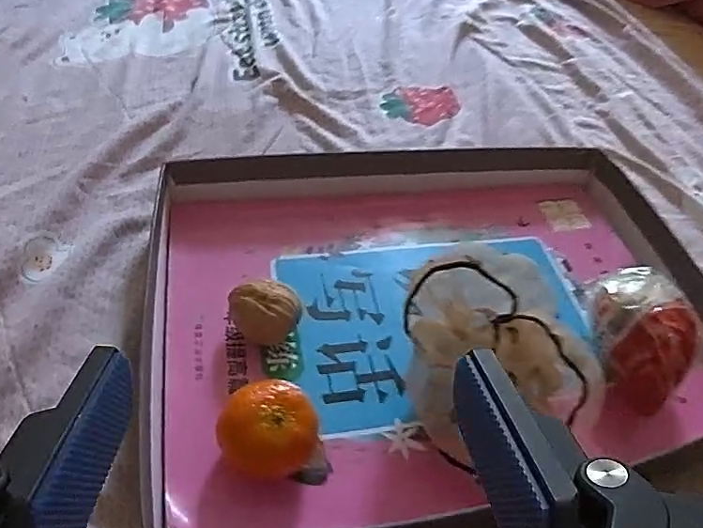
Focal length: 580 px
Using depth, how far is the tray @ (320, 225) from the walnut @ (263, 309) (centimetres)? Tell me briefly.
Just about 9 cm.

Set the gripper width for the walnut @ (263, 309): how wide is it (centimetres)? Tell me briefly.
Maybe 3 cm.

